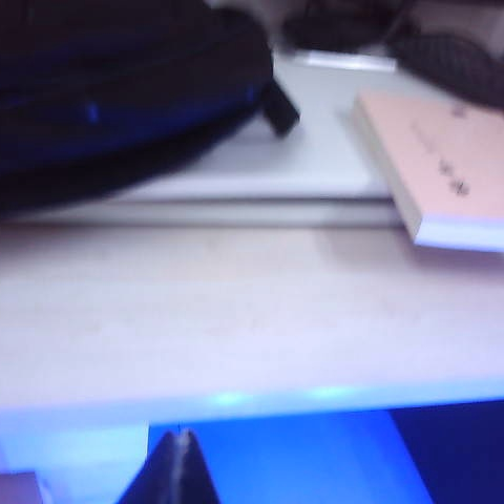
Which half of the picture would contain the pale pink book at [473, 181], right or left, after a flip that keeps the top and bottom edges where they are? left
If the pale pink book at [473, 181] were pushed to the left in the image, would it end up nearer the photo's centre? yes
